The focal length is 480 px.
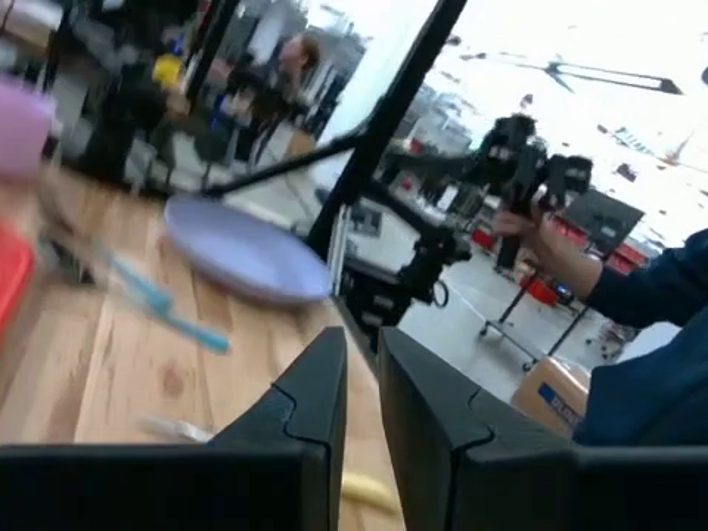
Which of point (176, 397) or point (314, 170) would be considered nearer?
point (176, 397)

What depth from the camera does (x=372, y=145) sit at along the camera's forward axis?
773 mm

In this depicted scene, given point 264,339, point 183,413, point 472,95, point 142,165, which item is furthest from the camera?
point 472,95

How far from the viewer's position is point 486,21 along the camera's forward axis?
4.30 m

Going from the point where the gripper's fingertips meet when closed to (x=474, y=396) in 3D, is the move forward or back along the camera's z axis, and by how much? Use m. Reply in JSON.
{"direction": "back", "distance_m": 0.036}

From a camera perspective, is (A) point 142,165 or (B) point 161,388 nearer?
(B) point 161,388

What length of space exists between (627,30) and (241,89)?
10.679ft

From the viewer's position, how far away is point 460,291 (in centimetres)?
407.7

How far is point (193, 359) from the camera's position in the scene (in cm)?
41.9

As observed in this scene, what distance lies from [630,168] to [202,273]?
13.555ft

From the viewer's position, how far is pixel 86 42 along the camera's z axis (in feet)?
2.01

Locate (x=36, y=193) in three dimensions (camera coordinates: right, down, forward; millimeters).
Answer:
(-369, -83, 529)

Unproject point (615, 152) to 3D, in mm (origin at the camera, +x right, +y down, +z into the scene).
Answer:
(2071, -896, 3919)

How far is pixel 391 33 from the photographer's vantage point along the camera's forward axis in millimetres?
4243

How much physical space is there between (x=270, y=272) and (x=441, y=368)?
61.2 centimetres

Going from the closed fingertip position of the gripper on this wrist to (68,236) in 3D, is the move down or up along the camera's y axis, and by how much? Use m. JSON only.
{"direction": "up", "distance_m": 0.051}

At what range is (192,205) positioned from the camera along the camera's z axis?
67.8cm

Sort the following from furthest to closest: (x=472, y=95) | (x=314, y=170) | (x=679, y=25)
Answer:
1. (x=472, y=95)
2. (x=679, y=25)
3. (x=314, y=170)

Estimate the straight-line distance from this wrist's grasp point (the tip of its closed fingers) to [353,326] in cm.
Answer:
56.4

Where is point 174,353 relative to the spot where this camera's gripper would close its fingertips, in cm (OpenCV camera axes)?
(-16.1, 5.7, 30.1)

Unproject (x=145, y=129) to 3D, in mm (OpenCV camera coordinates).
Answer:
(-302, -198, 673)

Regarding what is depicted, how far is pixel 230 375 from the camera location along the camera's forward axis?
426mm

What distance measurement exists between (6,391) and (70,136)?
50.2 cm

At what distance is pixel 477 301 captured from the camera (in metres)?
3.98

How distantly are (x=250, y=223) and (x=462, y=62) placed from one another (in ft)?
13.95

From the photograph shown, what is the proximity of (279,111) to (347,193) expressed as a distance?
141.6 cm

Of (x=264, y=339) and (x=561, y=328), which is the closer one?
(x=264, y=339)
